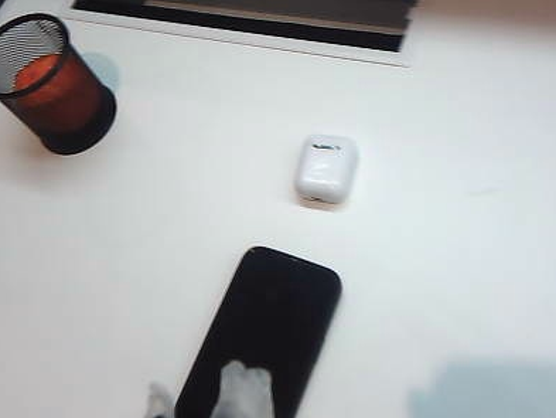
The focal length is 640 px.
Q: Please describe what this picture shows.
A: The picture shows a white surface holding a black smartphone-like object, a small white rounded case, and a dark mesh container with something orange-red inside, with gripper tips visible at the bottom edge.
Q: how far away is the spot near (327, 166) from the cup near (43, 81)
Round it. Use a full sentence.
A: The estimated distance from the spot near (327, 166) to the cup near (43, 81) is 0.24 m.
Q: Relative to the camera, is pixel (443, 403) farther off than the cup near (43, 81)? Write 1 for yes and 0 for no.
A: 0
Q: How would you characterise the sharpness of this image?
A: Slightly blurry and soft.
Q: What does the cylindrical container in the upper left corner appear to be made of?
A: It appears to be made of black metal mesh.
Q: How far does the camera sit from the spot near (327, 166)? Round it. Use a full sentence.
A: The z-distance from the camera to the spot near (327, 166) is 0.50 m.
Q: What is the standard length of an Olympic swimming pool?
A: An Olympic swimming pool is 50 metres long.
